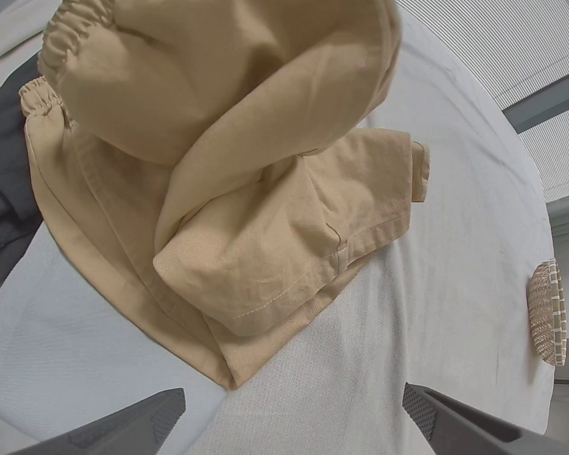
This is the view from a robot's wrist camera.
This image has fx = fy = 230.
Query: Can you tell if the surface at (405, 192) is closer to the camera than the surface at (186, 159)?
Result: No.
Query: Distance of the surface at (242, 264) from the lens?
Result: 10.3 centimeters.
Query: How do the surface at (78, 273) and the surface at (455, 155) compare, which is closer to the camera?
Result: The surface at (78, 273).
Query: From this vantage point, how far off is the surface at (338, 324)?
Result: 18.5 centimeters.
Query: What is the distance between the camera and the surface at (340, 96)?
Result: 8.0 centimeters.
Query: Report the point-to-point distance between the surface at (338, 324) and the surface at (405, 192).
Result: 13.6 centimeters.
